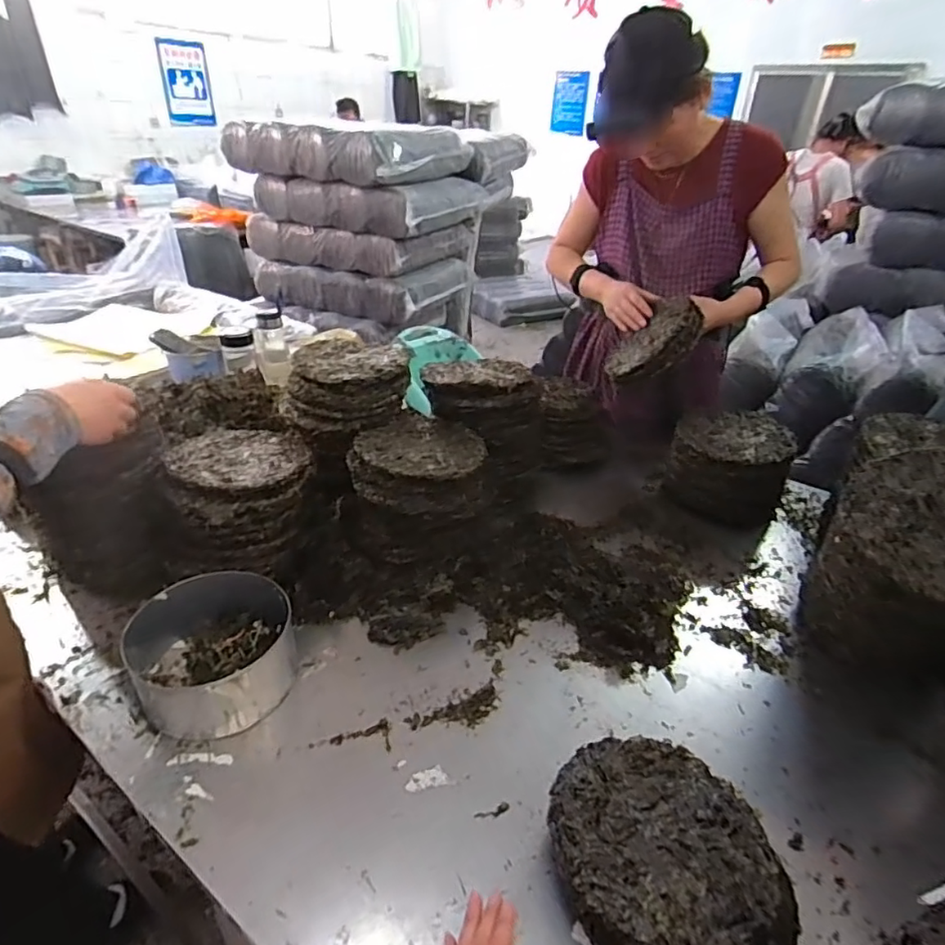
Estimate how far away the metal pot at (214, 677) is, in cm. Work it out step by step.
Endpoints: (120, 656), (297, 656)
Actual size ≈ 22.1 cm
Apparent size = 297 − 120 = 177 px
Focal length ≈ 580 px
Depth = focal length × actual size ÷ apparent size = 580 × 22.1 ÷ 177 = 72.4 cm
